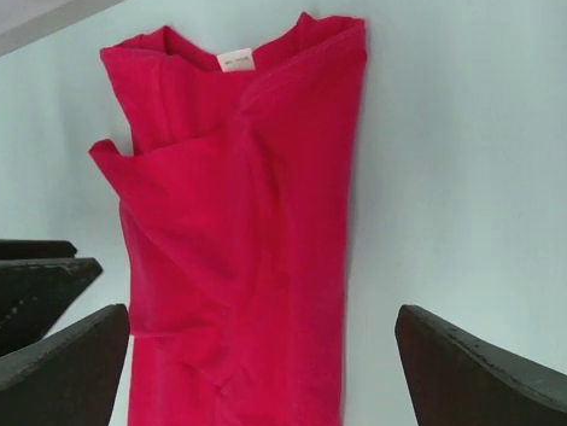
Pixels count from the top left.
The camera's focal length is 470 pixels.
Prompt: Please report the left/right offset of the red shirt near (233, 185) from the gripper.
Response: Left 0.8 in.

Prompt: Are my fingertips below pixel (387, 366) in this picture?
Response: No.

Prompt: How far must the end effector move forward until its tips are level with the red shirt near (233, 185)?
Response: 6.4 in.

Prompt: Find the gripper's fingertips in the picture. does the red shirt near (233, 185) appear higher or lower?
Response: Higher.

